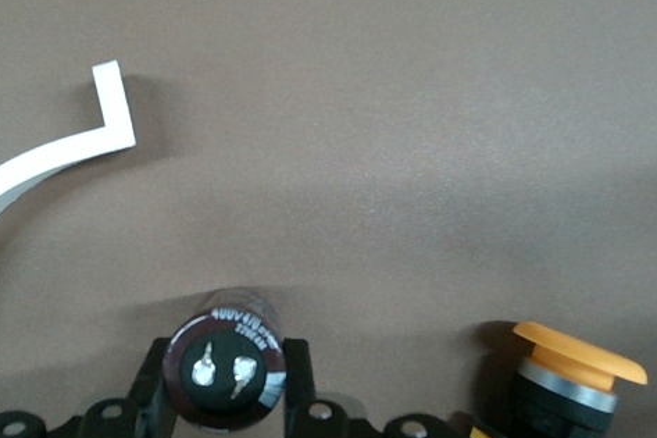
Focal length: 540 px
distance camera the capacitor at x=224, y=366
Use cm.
12.6 centimetres
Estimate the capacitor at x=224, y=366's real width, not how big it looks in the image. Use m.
0.029 metres
